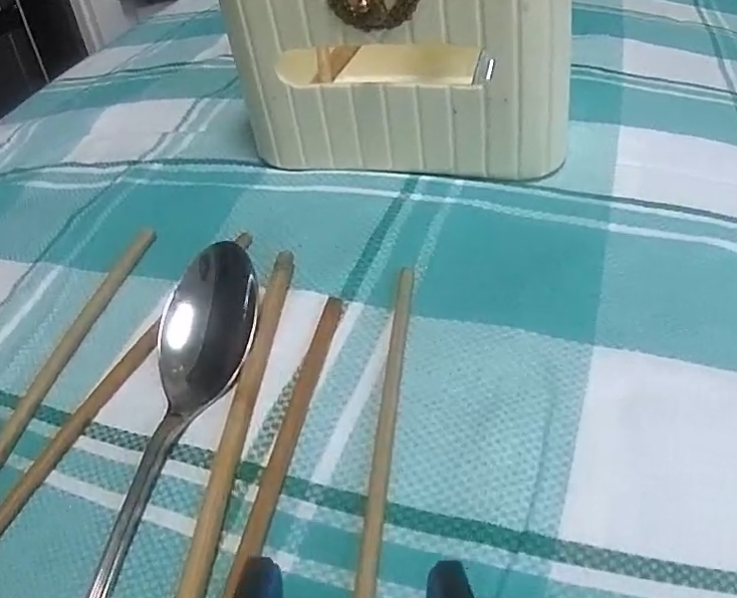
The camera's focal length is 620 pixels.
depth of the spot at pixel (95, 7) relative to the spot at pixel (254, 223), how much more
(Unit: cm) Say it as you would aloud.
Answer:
fifty centimetres
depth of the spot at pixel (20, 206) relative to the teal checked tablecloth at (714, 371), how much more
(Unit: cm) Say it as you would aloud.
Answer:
sixteen centimetres
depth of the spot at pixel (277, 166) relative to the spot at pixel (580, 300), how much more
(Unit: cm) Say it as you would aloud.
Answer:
ten centimetres
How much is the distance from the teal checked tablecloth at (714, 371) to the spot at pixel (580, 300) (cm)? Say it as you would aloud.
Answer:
six centimetres
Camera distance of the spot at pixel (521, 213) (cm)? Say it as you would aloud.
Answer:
twenty-six centimetres
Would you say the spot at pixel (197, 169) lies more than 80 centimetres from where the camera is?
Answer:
no
